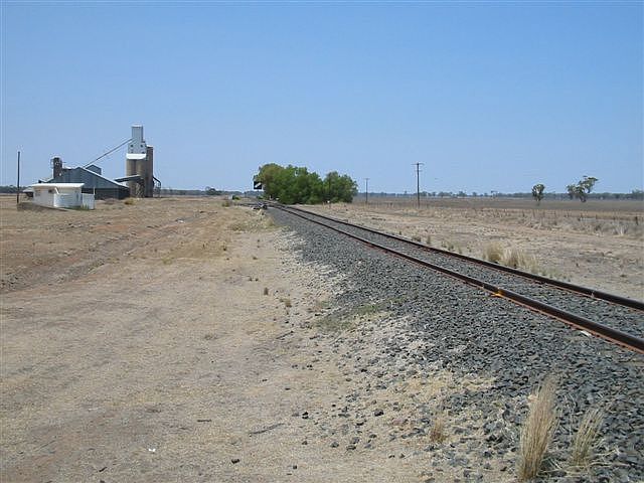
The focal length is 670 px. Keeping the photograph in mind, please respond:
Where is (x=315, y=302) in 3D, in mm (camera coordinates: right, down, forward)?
(-150, 1397, 15414)

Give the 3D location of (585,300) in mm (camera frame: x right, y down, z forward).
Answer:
(4930, 1103, 12586)

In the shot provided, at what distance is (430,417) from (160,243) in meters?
32.8

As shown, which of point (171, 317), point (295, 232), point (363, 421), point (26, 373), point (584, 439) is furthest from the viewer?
point (295, 232)

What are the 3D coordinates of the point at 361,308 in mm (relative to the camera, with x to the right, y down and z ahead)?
(770, 1297, 13016)

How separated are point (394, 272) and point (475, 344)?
26.9 ft

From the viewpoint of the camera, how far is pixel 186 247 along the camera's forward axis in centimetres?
3416

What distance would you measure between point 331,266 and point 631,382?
46.6 ft

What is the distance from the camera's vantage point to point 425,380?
789 cm

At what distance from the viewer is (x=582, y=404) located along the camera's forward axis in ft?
20.2

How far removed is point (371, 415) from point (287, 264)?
16.8 m

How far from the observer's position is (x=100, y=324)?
15.5m

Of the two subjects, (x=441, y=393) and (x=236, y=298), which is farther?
(x=236, y=298)

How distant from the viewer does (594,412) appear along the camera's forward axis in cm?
553

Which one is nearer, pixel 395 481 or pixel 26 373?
pixel 395 481

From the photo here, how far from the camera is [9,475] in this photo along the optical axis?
7699 millimetres

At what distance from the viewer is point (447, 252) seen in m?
23.6

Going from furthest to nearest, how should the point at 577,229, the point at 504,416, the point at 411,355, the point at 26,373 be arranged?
the point at 577,229, the point at 26,373, the point at 411,355, the point at 504,416

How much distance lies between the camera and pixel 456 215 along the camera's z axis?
75.9 metres

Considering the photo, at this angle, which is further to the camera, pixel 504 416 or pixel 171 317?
pixel 171 317

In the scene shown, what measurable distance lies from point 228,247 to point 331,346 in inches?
891

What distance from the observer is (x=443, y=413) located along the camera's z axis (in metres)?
6.72

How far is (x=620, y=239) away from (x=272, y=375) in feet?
109
